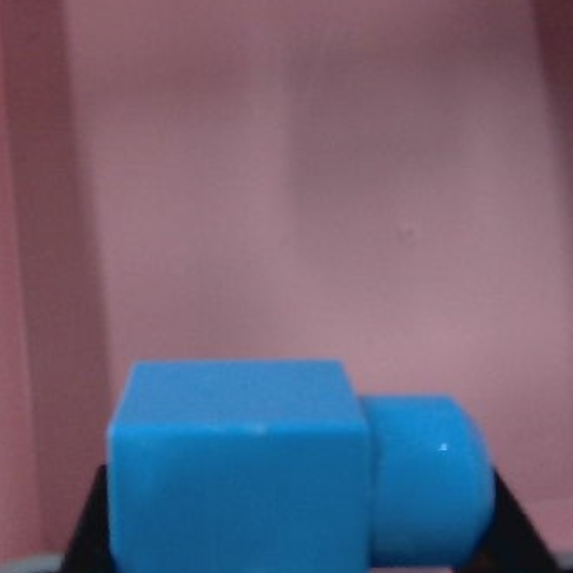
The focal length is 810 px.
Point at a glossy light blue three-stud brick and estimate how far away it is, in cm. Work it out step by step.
Pixel: (239, 526)
Edge pixels: (109, 492), (370, 492)
Size in pixels = 370 - 109 = 261 px
Real size ≈ 3.6 cm
Distance from the camera = focal length × real size / size in pixels = 810 × 3.6 / 261 = 11.2 cm
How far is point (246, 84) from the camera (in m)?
0.32
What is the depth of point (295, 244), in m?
0.31
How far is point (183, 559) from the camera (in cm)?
11.2
